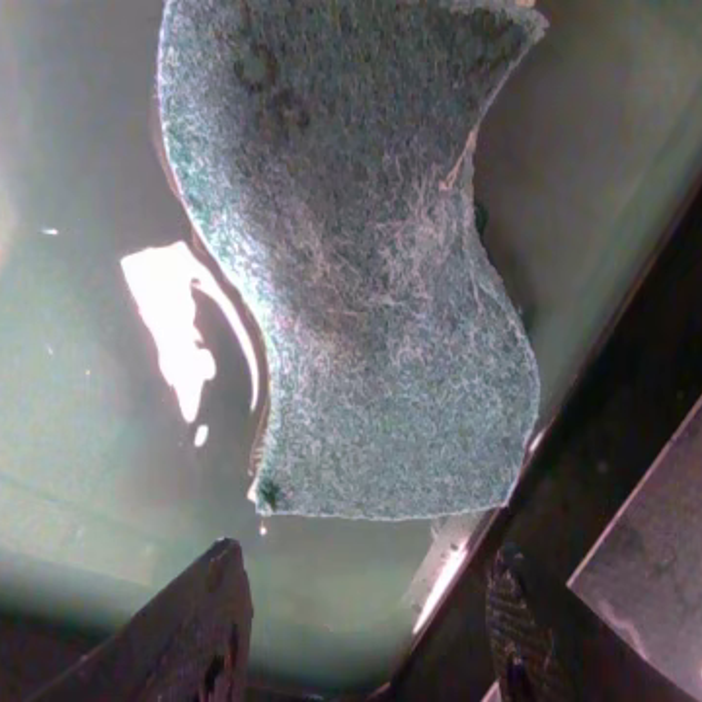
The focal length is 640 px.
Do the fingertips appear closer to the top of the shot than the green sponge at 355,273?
No.

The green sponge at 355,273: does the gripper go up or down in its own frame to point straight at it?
Move up.

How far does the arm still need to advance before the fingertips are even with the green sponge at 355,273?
Still 52 mm.

